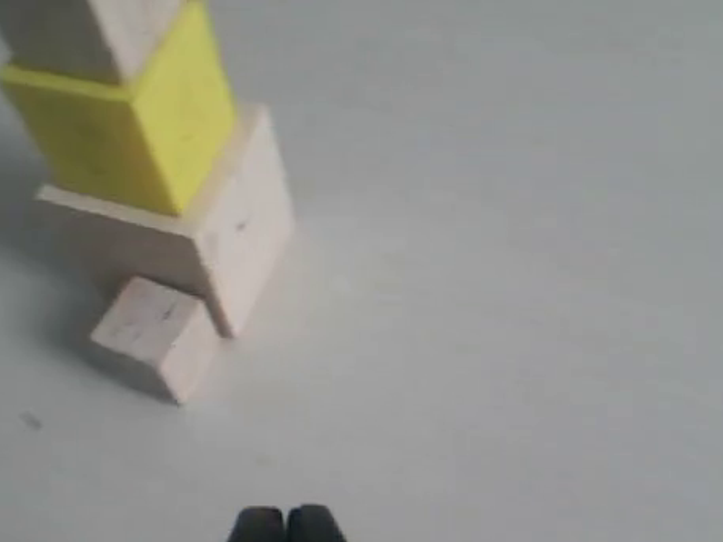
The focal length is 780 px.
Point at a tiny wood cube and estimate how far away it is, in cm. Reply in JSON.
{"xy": [157, 335], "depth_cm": 34.4}
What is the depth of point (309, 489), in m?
0.338
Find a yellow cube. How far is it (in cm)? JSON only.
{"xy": [140, 143], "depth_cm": 29.3}
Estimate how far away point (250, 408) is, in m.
0.363
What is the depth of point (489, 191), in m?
0.408
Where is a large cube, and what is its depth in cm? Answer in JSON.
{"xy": [217, 253], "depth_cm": 33.8}
